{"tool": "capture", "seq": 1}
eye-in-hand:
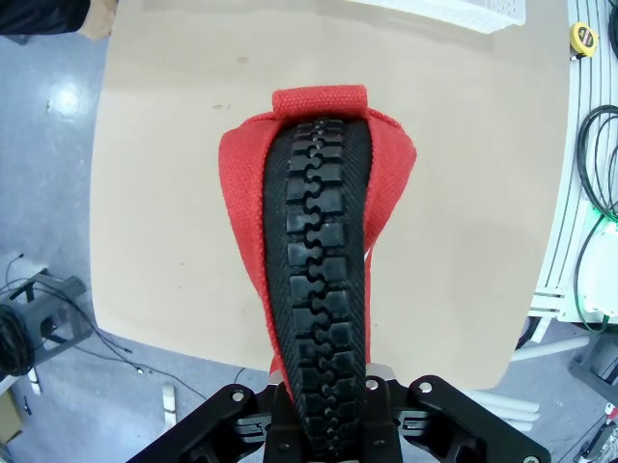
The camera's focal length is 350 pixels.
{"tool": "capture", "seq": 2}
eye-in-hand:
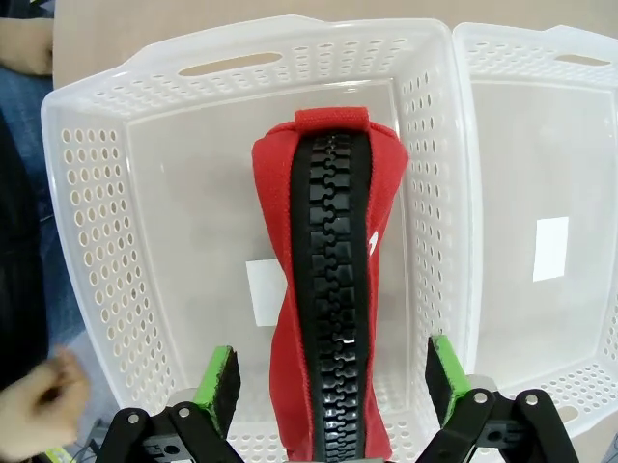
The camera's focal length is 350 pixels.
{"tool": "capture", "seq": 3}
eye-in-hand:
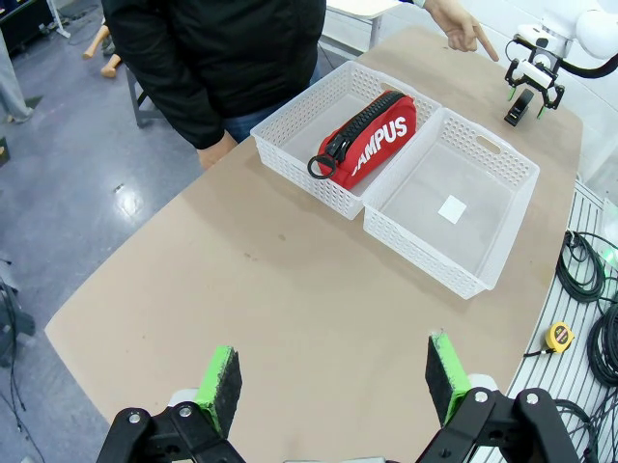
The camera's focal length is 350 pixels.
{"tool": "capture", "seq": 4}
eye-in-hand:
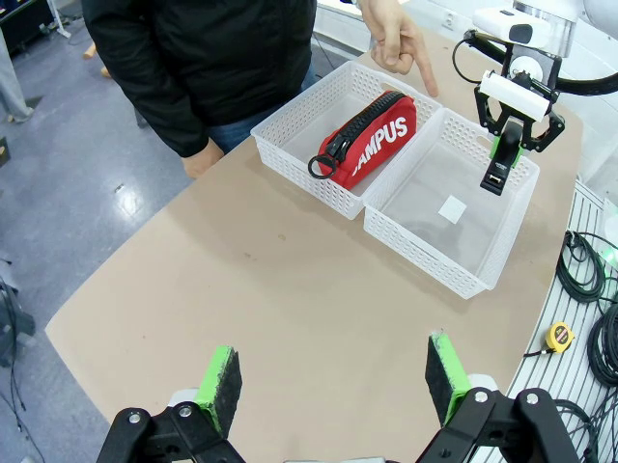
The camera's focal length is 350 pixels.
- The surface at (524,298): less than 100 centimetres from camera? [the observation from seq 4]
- yes
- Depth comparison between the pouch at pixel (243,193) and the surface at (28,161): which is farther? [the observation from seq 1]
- I'd go with the surface at (28,161).
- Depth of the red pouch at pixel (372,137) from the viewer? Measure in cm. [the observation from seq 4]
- 52.6 centimetres or so.
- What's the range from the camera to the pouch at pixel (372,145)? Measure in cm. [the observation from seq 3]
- It's 54.1 centimetres away.
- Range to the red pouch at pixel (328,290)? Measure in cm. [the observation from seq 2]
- I'd say 12.1 centimetres.
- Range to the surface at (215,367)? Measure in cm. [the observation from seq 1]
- Its depth is about 142.9 centimetres.
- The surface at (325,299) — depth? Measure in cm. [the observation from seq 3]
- 47.5 centimetres from the camera.
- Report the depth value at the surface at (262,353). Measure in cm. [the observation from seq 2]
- Depth: 25.0 centimetres.
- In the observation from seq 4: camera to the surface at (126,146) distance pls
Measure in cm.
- The depth is 181.7 centimetres.
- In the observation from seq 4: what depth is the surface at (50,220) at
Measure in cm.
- That's 155.4 centimetres.
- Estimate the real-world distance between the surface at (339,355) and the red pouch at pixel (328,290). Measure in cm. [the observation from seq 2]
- Around 2.7 centimetres, point to point.
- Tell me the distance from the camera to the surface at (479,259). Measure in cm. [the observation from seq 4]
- Somewhere near 50.7 centimetres.
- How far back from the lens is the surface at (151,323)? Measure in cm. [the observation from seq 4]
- 44.7 centimetres, roughly.
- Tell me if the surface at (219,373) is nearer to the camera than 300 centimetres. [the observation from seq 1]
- yes
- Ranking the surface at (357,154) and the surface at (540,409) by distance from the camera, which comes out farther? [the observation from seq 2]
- The surface at (357,154).
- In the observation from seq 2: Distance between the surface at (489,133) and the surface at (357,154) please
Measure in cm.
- About 14.1 centimetres.
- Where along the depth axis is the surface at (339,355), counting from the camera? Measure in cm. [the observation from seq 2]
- About 12.6 centimetres.
